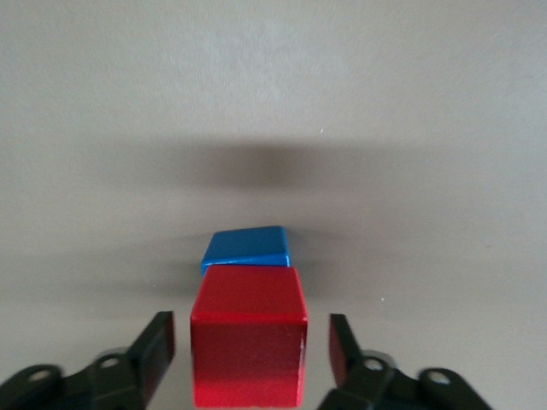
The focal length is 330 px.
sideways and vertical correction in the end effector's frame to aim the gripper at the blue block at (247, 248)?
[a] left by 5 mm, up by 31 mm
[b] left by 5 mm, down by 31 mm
[a] left by 5 mm, up by 31 mm
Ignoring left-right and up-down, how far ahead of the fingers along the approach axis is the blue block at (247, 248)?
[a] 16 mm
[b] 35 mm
[b] 35 mm
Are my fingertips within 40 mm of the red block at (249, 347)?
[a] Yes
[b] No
[a] Yes
